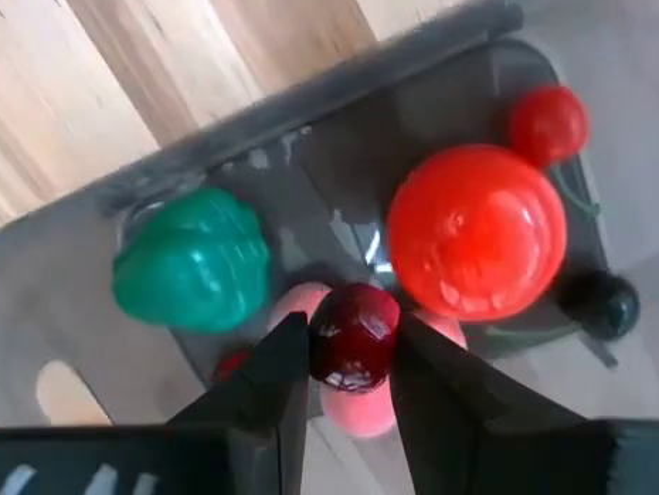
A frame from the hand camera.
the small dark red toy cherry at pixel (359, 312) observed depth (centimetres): 9
